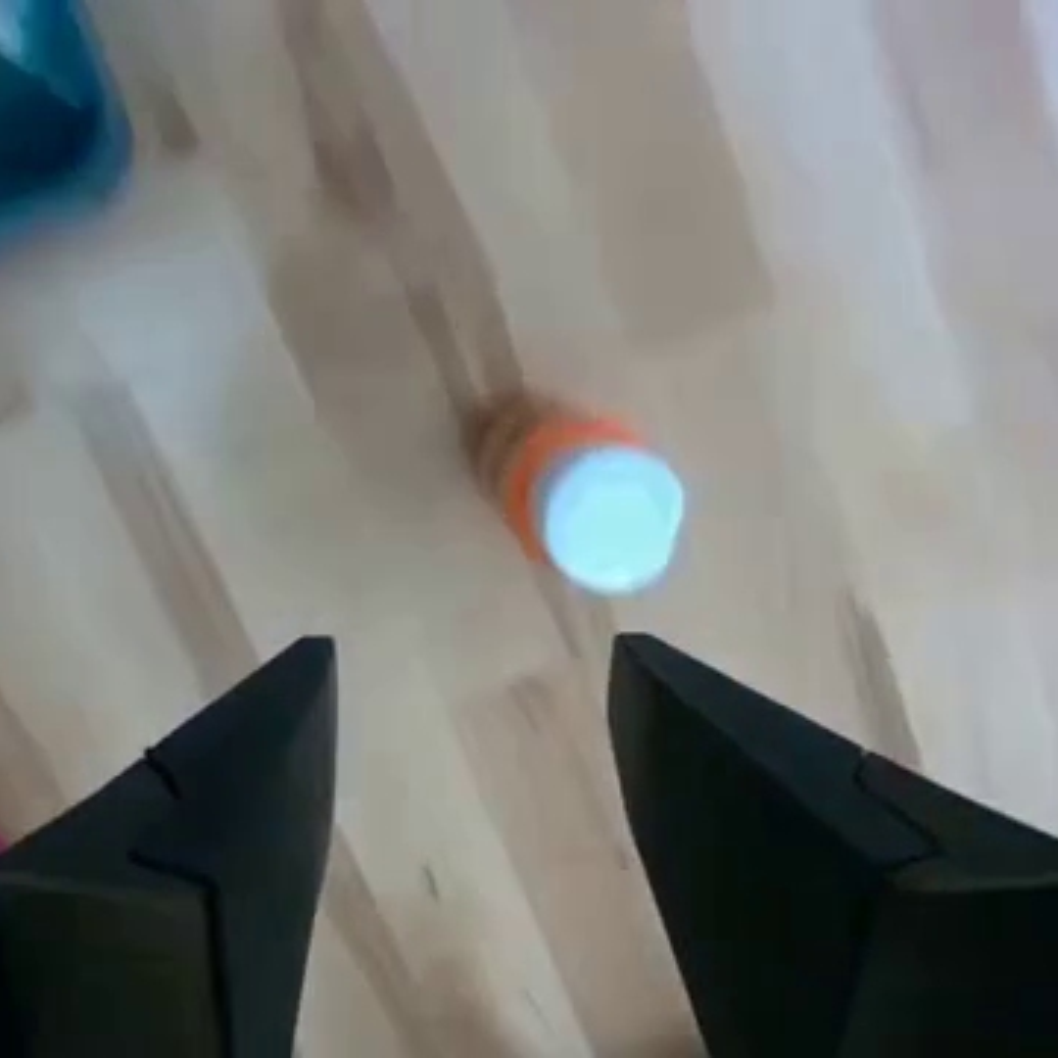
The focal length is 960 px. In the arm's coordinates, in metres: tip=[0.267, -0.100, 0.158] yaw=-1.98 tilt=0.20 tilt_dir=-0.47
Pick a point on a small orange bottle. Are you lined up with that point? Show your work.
Small orange bottle: at (580, 486)
Where the gripper would land: (434, 493)
Error right in the image ≈ 0.022 m
Error up in the image ≈ 0.014 m
Image right, in the arm's axes = (cos(yaw), sin(yaw)) = (cos(-1.98), sin(-1.98)) = (-0.398, -0.917)
Image up, in the arm's axes = (-sin(yaw), cos(yaw)) = (0.917, -0.398)
Move = error right * image right + error up * image up = 0.022 * (-0.398, -0.917) + 0.014 * (0.917, -0.398) = (0.004, -0.026) m
Goal = tip + move = (0.267, -0.100) + (0.004, -0.026) = (0.271, -0.126) m
Distance to move = sqrt(0.004^2 + (-0.026)^2) = 0.026 m
Lined up (within 0.02 m)? 0.026 >= 0.02, so no
